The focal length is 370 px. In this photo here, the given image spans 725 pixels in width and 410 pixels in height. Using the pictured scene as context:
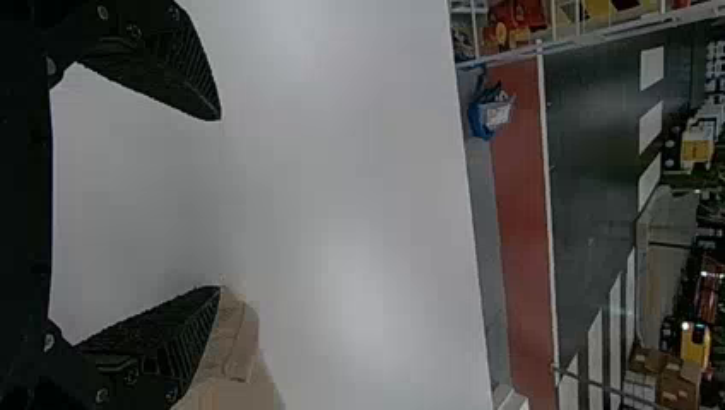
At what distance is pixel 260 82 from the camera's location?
320mm

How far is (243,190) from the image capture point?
12.42 inches

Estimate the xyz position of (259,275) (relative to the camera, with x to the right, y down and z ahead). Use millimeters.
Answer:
(-93, 65, 331)

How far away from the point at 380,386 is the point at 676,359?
7738 millimetres

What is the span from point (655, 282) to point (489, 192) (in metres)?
5.980

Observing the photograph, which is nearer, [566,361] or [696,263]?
[566,361]

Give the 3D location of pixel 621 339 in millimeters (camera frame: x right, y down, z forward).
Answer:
(3754, 1973, 5316)

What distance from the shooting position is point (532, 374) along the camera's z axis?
3.083 meters

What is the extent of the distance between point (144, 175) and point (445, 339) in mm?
463

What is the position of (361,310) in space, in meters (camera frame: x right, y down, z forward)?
(-0.001, 0.123, 0.427)

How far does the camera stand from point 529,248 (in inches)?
110.69

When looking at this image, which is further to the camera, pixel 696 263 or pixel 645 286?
pixel 696 263

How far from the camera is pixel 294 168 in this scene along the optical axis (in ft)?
1.151

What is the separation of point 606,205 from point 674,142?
4.206m

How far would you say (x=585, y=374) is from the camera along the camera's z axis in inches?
161.66

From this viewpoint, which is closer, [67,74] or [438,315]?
[67,74]

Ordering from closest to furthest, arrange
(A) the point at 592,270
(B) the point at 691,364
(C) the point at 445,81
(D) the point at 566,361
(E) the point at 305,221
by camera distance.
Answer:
(E) the point at 305,221, (C) the point at 445,81, (D) the point at 566,361, (A) the point at 592,270, (B) the point at 691,364

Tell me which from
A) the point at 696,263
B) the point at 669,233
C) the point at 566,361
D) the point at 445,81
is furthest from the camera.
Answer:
the point at 696,263

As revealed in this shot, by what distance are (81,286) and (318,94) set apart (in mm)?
248

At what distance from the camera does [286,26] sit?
334mm

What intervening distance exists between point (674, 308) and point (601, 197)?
554.9cm

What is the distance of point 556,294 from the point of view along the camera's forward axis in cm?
330.1

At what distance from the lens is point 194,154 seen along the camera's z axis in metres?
0.285
